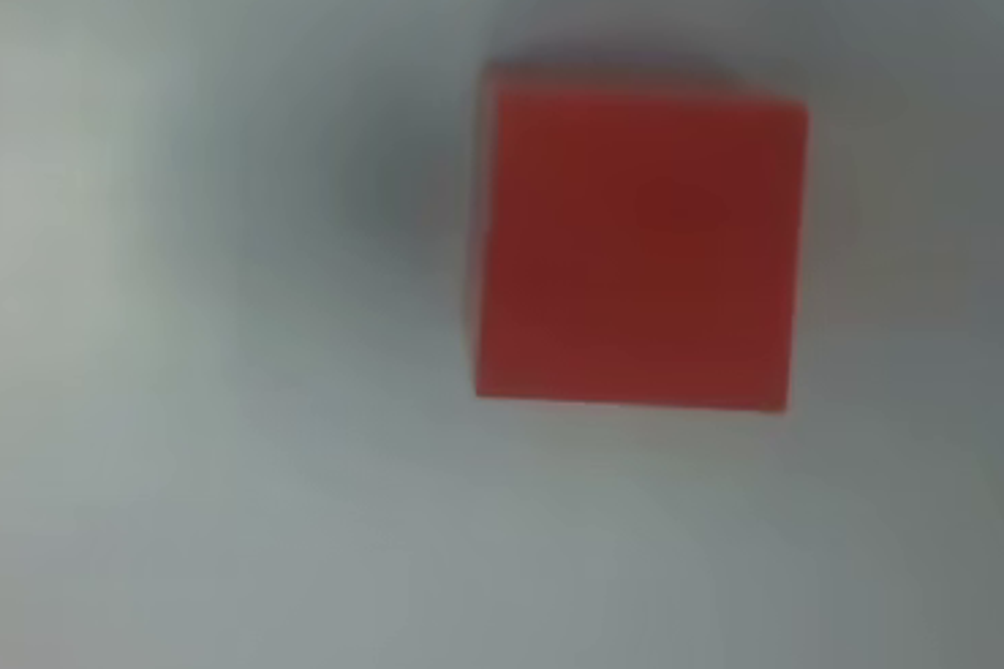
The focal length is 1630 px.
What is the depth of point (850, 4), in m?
0.230
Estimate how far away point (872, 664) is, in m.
0.238
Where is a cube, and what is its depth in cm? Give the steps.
Position in the image: (643, 240)
Edges: (480, 226), (801, 243)
Span in pixels = sqrt((801 - 480)^2 + (243 - 226)^2) = 321 px
Physical span ≈ 3.9 cm
Distance = focal length * physical span / span in pixels = 1630 * 3.9 / 321 = 19.8 cm
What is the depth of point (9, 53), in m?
0.228
